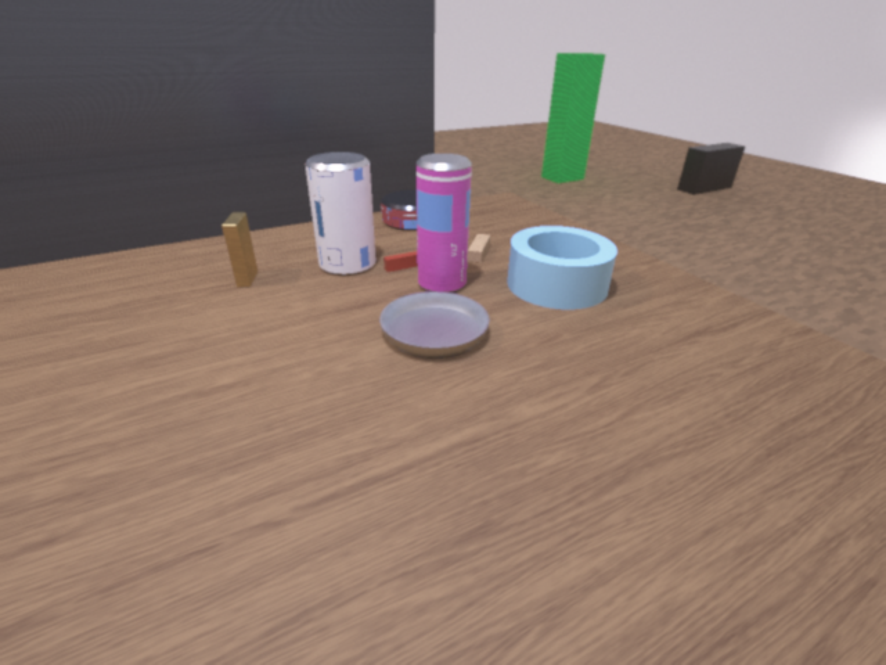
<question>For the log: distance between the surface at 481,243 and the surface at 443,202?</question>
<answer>14.8 centimetres</answer>
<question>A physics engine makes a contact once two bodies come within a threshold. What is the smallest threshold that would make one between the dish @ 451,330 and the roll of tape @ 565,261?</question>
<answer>6.3 centimetres</answer>
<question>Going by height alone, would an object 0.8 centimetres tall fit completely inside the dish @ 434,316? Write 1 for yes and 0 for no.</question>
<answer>1</answer>
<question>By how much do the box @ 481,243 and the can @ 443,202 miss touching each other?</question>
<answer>4.4 centimetres</answer>
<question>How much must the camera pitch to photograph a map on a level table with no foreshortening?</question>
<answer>57 degrees</answer>
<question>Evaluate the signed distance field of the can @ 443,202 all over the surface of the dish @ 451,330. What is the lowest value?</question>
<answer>2.2 centimetres</answer>
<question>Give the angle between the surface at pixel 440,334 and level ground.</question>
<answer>0 degrees</answer>
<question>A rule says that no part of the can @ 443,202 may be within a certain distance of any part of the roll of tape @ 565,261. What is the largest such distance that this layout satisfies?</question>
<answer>4.7 centimetres</answer>
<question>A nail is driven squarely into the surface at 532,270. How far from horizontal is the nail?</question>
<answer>0 degrees</answer>
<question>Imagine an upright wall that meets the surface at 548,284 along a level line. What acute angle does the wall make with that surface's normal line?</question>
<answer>90 degrees</answer>
